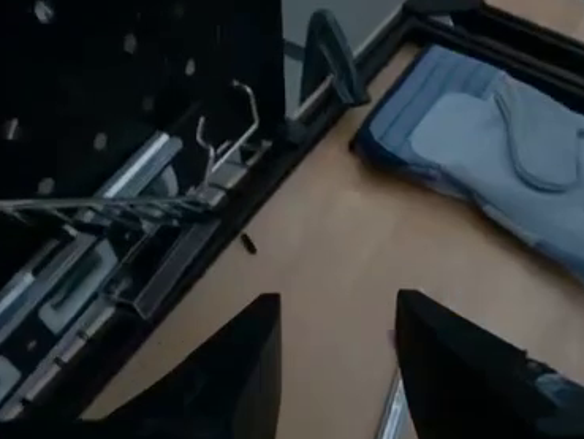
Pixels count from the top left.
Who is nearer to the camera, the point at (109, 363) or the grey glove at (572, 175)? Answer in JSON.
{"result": "point at (109, 363)"}
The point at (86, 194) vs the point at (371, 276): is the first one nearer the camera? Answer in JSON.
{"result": true}
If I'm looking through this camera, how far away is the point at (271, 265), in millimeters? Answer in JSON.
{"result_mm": 338}
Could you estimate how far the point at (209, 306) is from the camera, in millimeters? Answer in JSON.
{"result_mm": 318}
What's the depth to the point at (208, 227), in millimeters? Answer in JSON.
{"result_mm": 285}
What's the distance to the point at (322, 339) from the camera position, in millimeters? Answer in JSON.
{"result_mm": 310}
